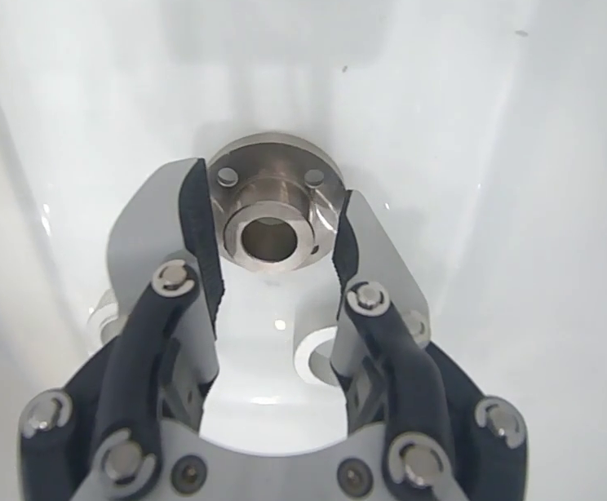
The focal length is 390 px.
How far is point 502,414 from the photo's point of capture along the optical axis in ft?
0.259

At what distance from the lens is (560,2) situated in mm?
108

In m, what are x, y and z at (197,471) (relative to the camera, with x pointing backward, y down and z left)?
(-0.066, 0.036, 0.017)

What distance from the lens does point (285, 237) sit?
0.437ft

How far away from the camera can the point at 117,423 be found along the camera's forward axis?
0.067 m

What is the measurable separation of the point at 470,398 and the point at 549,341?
0.472ft

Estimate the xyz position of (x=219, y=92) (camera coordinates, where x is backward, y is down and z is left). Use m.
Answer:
(-0.124, -0.053, 0.028)

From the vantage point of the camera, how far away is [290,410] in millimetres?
233

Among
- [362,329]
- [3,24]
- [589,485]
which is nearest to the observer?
[362,329]

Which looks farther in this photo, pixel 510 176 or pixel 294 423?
pixel 294 423

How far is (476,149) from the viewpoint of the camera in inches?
5.40

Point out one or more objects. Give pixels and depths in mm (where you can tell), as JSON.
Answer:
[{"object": "clear tray", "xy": [537, 36]}, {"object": "metal flanged bushing", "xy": [269, 238], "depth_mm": 133}]

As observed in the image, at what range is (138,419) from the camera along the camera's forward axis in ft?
0.222

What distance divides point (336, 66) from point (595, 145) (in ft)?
0.311

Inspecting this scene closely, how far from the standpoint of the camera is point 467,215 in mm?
154

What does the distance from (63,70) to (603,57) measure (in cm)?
17.5

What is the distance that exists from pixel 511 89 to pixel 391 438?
4.45 inches

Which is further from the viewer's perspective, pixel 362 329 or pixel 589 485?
pixel 589 485
